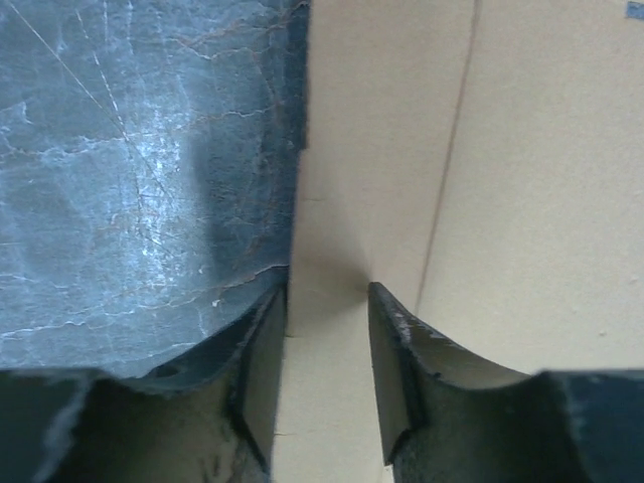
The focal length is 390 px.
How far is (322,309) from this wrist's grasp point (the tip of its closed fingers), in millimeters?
10

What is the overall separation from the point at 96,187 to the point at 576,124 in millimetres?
171

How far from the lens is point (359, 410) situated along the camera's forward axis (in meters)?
0.18

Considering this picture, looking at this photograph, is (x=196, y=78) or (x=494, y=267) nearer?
(x=196, y=78)

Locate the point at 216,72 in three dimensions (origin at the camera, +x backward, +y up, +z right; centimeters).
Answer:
(-12.3, 5.3, -3.5)

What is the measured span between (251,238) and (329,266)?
31mm

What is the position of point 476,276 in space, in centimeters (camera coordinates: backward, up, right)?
(-16.1, -1.5, 6.1)

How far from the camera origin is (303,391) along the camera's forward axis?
16.7cm

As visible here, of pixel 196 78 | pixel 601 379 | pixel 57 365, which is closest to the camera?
pixel 601 379

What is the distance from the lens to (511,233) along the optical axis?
15.7 cm

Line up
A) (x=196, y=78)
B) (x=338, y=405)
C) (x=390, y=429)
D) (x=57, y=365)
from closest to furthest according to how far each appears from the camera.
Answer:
(x=390, y=429) < (x=196, y=78) < (x=57, y=365) < (x=338, y=405)

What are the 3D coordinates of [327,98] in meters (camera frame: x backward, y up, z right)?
(-0.130, 0.047, 0.000)

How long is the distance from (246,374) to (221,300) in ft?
0.24

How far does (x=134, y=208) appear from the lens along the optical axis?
0.430 feet

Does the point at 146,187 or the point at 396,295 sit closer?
the point at 146,187

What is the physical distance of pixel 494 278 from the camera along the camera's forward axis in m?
0.16

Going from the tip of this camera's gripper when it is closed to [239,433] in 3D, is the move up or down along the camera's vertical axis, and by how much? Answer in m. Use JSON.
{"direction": "down", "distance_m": 0.018}

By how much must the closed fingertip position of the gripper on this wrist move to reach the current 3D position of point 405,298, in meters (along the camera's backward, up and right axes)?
(-0.011, -0.004, 0.034)

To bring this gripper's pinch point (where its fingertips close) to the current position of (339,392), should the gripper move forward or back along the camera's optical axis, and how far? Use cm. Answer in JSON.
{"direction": "forward", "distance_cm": 2.1}

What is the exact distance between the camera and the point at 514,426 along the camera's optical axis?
3.8 cm

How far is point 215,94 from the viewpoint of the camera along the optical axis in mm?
125

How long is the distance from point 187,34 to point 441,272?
0.12 metres

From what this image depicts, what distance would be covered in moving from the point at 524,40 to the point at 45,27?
149mm

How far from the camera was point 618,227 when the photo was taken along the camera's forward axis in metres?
0.16

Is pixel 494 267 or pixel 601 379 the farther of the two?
pixel 494 267

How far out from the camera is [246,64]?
12.4 cm

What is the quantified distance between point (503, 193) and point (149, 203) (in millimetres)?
129
